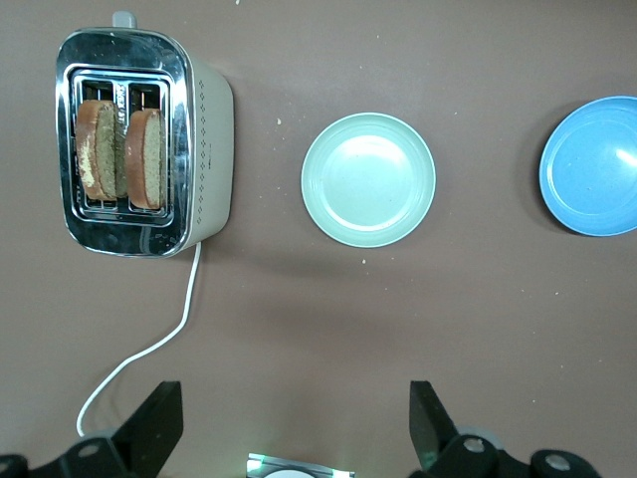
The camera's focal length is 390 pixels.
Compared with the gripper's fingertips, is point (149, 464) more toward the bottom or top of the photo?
bottom
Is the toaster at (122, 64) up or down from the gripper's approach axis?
up
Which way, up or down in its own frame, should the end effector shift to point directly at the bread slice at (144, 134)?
up
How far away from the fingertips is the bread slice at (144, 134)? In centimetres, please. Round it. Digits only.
32
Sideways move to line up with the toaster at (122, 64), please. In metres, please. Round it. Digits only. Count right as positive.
-0.20
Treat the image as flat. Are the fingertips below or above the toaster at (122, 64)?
below
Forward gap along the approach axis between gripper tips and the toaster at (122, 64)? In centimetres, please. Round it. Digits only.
26
